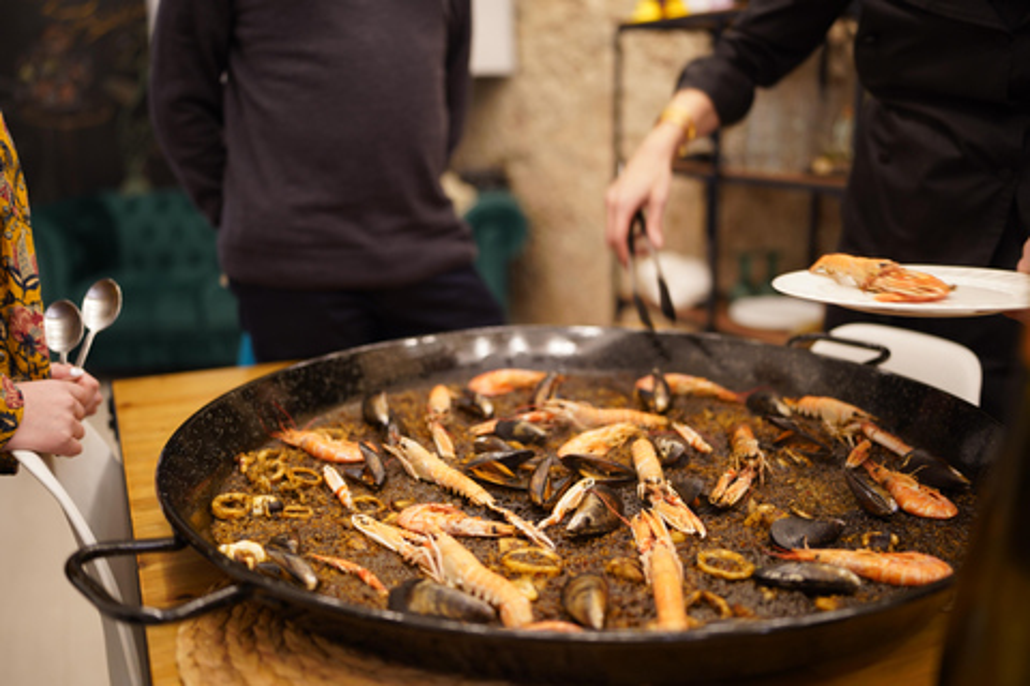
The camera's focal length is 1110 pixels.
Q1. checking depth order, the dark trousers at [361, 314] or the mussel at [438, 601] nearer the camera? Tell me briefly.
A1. The mussel, it seems.

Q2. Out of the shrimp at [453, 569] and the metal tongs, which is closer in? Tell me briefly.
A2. It's the shrimp.

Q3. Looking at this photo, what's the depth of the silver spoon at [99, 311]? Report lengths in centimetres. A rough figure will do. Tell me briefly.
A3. 117 centimeters.

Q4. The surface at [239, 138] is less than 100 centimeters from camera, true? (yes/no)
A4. no

